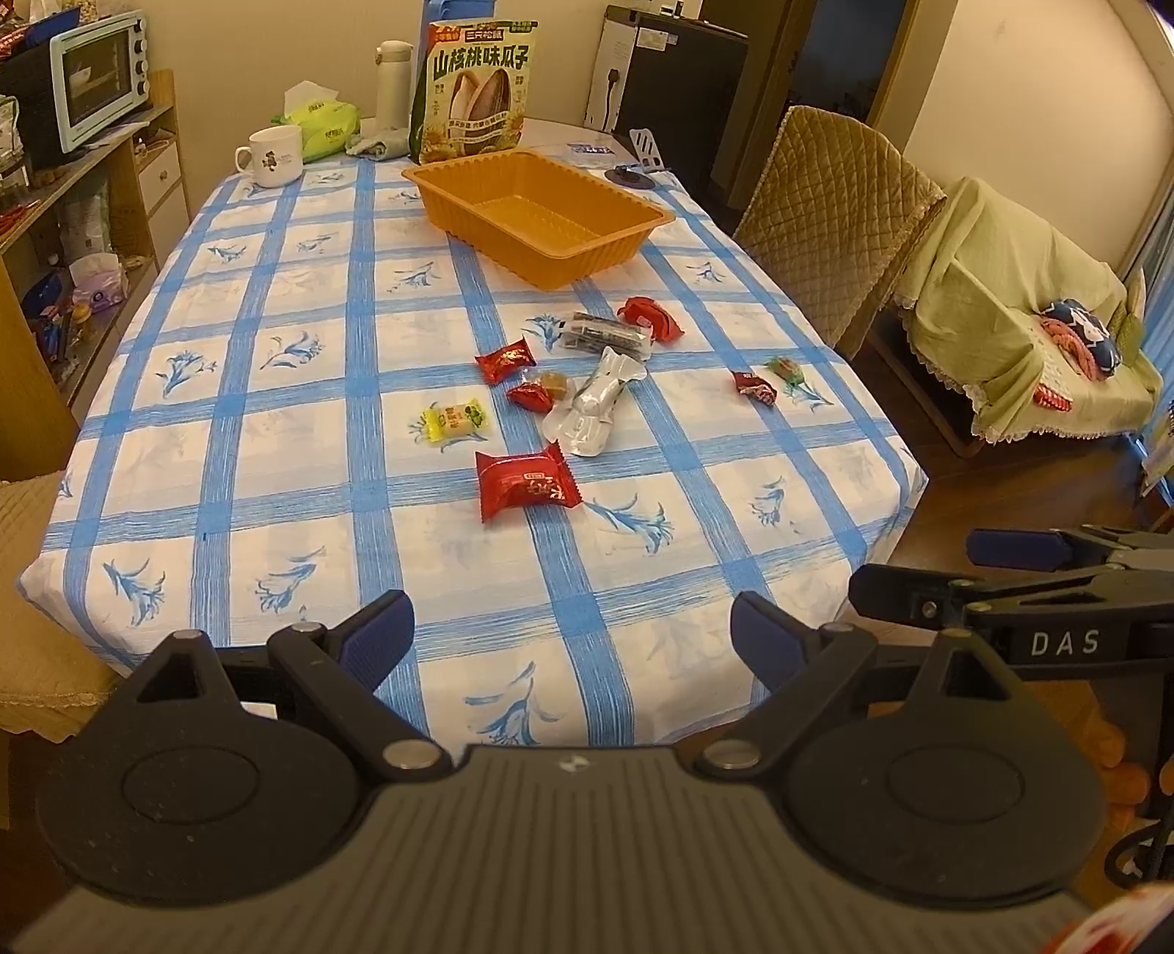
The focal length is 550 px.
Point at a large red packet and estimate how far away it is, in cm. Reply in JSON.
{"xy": [524, 484], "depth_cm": 35.6}
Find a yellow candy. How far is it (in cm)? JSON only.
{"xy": [448, 421], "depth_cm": 40.2}
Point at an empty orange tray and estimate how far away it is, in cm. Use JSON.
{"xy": [538, 212], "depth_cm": 68.9}
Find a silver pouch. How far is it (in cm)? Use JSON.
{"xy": [595, 404], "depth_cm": 42.5}
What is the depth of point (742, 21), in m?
2.11
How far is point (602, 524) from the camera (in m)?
0.38
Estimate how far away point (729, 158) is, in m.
2.75
